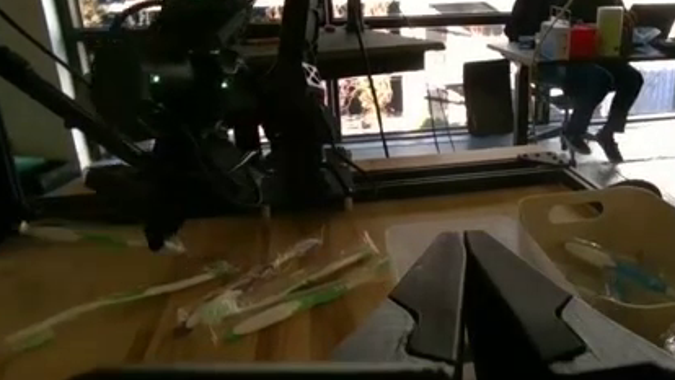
> What's the distance from my viewpoint to pixel x=481, y=43, in centimeters? Round it.
347cm.
> If you stretched a string from pixel x=374, y=323 straight to pixel x=481, y=43, how long would it be, in centimeters? Round it.
369cm.
> So which is further, pixel x=480, y=212 or pixel x=374, y=323?
Pixel x=480, y=212.
> Compare the depth of pixel x=57, y=237 and pixel x=592, y=101. Which is farther?
Pixel x=592, y=101.
> distance from camera to pixel x=659, y=79, in centimeters? Round it.
349cm.
